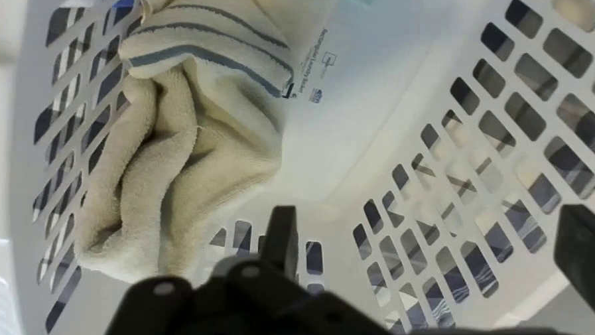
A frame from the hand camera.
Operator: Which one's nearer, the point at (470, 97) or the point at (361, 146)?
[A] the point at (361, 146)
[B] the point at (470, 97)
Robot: B
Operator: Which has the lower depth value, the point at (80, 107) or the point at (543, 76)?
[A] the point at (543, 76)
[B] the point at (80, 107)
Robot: B
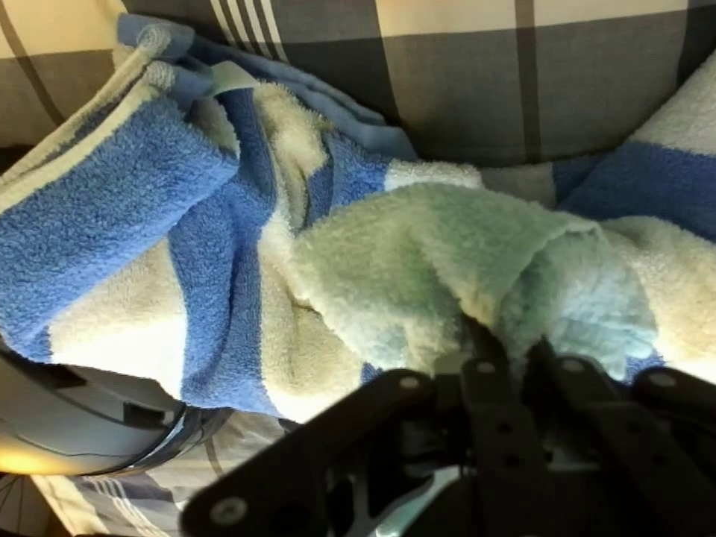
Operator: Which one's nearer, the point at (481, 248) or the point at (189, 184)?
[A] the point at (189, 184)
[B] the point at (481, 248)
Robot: B
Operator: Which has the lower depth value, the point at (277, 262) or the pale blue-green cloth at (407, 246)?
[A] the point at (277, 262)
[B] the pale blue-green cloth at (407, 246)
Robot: B
